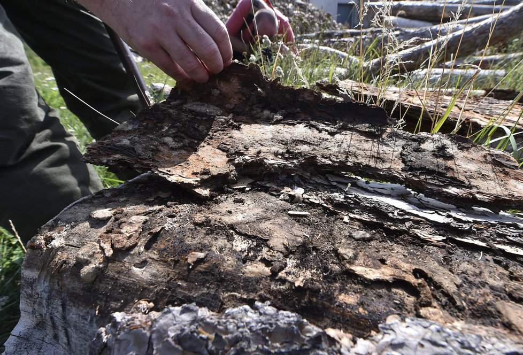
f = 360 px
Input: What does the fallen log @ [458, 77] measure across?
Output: 16 cm
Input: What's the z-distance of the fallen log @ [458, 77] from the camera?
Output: 291 cm
